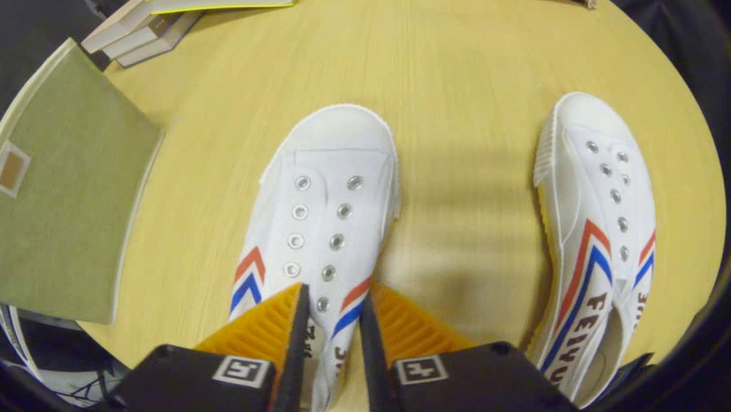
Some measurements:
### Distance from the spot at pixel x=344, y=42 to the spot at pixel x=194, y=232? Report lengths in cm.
26.7cm

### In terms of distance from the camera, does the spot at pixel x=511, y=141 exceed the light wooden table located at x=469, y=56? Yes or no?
no

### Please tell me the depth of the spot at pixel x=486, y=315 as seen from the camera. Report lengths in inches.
5.7in

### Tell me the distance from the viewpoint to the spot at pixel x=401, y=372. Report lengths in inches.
2.7in

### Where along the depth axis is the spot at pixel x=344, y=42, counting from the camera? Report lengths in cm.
26.1cm

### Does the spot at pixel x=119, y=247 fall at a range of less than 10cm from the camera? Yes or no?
no

